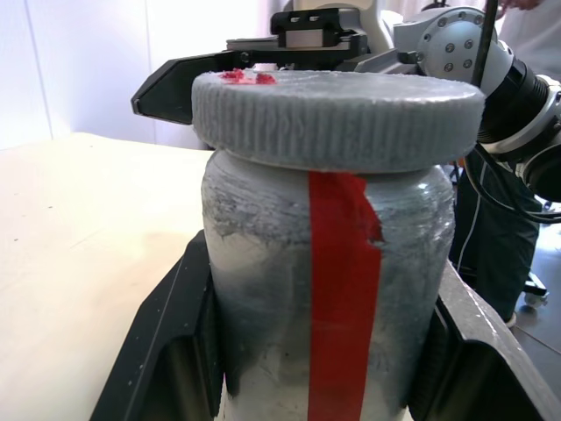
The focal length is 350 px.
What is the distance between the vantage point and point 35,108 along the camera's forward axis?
0.69 meters

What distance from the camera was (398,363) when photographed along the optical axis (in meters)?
0.06

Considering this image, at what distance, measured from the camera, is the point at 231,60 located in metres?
0.16

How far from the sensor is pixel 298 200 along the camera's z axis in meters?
0.06

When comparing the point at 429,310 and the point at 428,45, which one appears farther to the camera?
the point at 428,45

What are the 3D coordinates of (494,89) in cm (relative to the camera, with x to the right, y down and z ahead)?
(13.7, -7.8, 21.8)

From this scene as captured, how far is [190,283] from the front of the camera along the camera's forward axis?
0.07 meters

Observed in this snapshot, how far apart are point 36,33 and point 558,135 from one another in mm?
836

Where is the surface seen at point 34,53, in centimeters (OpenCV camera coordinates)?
(-47.6, -30.9, 66.0)

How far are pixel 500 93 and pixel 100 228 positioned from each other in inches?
15.62

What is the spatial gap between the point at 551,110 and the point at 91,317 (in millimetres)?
360

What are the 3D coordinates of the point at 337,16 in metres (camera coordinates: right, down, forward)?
(0.022, -0.076, 0.133)

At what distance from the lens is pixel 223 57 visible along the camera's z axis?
15.6 centimetres

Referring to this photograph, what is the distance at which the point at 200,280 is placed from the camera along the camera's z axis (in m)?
0.07

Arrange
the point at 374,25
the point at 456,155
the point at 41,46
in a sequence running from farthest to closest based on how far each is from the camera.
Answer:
the point at 41,46, the point at 374,25, the point at 456,155

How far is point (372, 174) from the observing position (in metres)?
0.06

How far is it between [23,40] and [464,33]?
76.3 centimetres

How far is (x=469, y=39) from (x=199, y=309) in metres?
0.22

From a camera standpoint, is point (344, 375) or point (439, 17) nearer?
point (344, 375)

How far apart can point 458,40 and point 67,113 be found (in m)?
0.81

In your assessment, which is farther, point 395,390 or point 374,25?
point 374,25

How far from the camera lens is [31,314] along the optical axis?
10.15 inches

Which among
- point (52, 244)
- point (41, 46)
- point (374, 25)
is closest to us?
point (374, 25)
